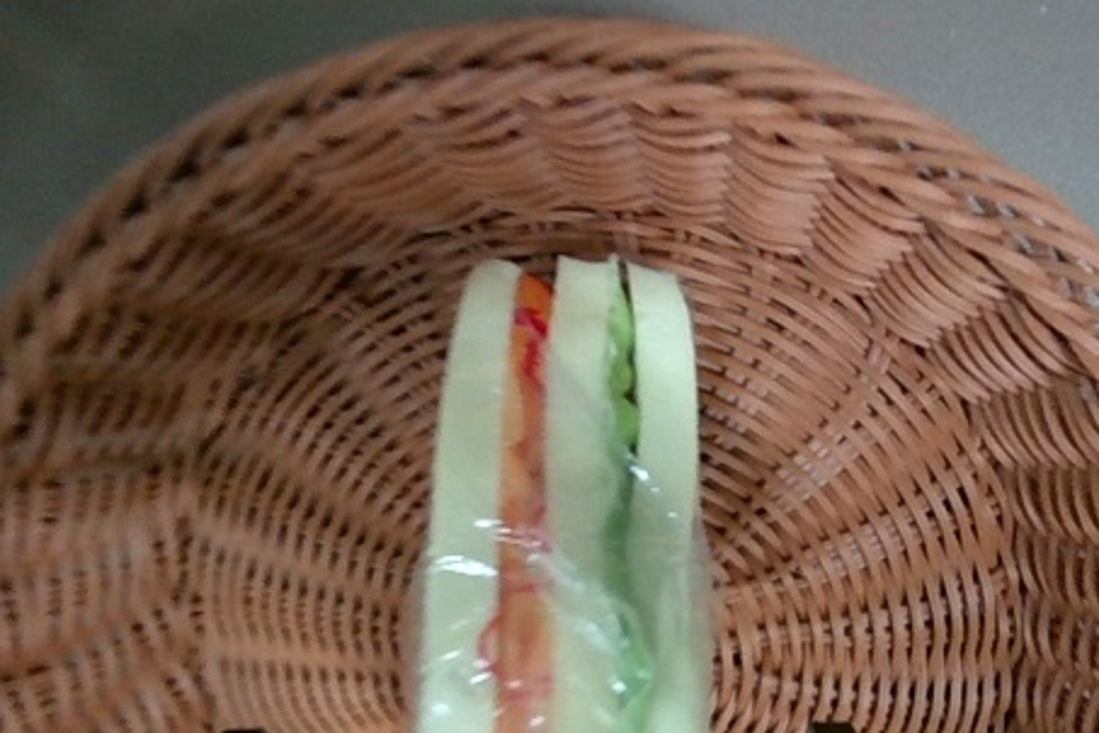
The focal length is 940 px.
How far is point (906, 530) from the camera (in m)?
0.229
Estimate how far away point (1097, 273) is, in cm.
17.7
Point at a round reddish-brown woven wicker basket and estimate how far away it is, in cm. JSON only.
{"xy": [986, 537], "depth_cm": 22.9}
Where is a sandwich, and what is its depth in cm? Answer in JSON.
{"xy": [564, 658], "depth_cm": 15.5}
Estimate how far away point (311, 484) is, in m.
0.235
